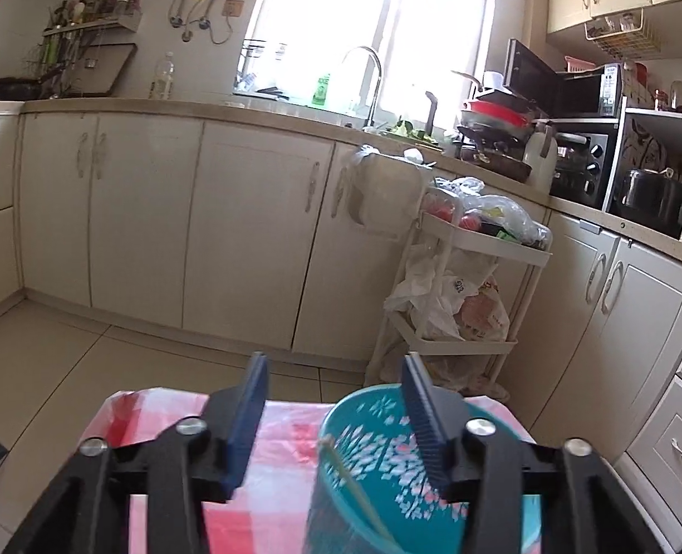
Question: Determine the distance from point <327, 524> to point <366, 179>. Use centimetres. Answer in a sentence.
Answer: Between point <327, 524> and point <366, 179>, the distance is 79.5 centimeters.

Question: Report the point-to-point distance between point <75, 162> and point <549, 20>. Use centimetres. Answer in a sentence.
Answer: Taking depth into account, point <75, 162> and point <549, 20> are 219.9 centimeters apart.

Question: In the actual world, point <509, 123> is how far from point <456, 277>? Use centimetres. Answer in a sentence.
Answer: The distance from point <509, 123> to point <456, 277> is 73.7 centimeters.

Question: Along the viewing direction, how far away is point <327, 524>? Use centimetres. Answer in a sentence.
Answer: Relative to the camera, point <327, 524> sits at a depth of 12.6 centimeters.

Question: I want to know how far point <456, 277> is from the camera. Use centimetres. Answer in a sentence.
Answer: The camera is separated from point <456, 277> by 81.9 centimeters.

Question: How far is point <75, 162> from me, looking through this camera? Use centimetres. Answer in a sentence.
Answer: The camera is separated from point <75, 162> by 81.0 centimeters.

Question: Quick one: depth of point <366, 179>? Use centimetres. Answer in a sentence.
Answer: Point <366, 179> is at a depth of 83.3 centimeters.

